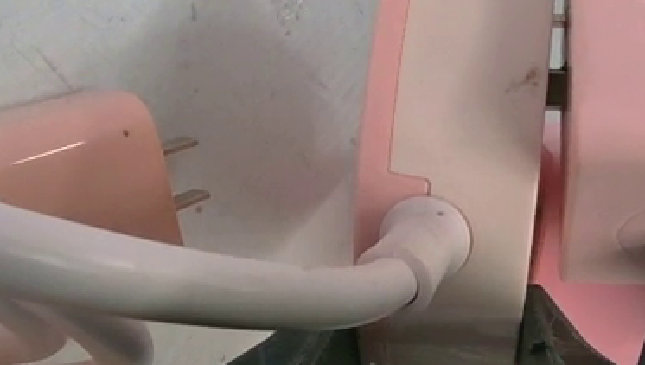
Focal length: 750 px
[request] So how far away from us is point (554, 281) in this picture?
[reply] 0.140 metres
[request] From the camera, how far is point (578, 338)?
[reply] 0.103 metres
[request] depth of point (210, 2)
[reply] 0.190 metres
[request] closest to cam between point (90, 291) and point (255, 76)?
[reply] point (90, 291)
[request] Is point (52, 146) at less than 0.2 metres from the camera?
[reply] yes
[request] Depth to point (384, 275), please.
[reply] 0.098 metres
